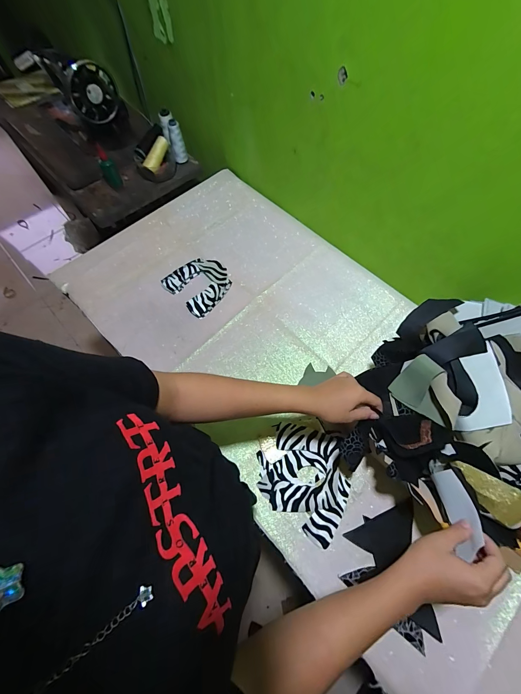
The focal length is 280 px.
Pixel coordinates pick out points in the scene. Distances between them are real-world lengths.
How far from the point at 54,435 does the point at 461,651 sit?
0.641m

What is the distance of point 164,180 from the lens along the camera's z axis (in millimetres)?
876

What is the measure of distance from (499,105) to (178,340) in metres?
0.660

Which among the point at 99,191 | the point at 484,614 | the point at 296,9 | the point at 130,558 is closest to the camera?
the point at 130,558

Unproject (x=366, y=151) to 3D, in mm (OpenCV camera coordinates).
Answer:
(214, -396, 571)

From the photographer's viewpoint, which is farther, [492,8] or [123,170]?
[123,170]

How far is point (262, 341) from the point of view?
65.5 cm

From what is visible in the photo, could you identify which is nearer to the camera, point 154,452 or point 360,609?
point 154,452

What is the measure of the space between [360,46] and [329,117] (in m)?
0.111

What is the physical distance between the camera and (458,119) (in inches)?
16.80

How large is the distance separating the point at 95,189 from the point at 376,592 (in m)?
1.122

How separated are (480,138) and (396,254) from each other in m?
0.226

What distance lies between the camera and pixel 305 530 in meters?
0.504

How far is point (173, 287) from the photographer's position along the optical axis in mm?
708

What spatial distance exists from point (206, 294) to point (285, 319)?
0.665 ft

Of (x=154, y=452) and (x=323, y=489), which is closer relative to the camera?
(x=154, y=452)

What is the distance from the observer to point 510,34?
1.134 ft

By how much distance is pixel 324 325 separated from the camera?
26.62 inches

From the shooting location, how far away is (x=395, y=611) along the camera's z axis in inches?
12.20

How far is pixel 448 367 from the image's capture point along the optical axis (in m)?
0.444

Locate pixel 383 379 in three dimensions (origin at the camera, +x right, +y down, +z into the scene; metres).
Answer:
(0.216, 0.057, 0.494)

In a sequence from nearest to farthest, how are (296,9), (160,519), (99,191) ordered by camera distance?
(160,519), (296,9), (99,191)

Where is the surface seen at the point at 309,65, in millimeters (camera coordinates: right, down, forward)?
(101, -575, 576)
